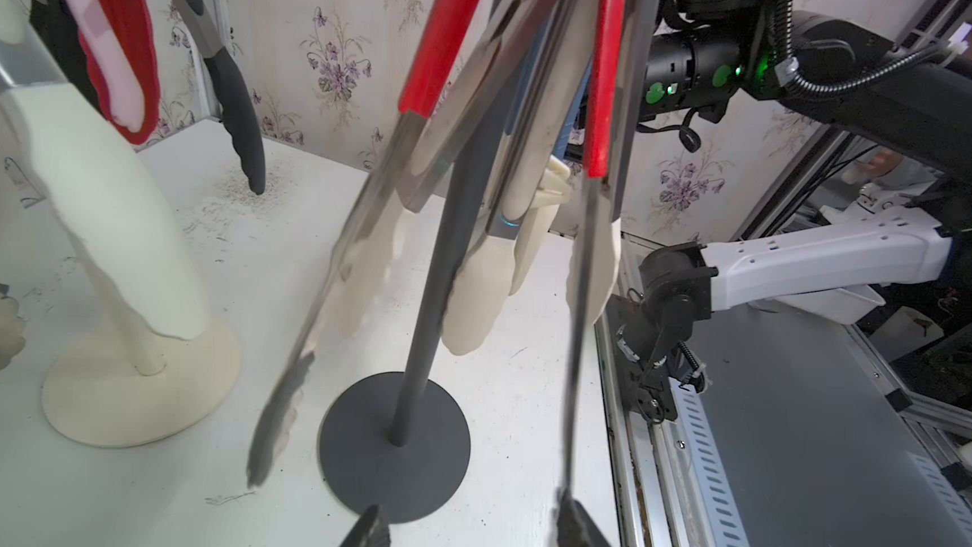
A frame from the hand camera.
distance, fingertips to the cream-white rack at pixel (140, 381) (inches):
14.8
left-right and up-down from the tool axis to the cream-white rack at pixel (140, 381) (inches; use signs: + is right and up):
(-11.5, -4.6)
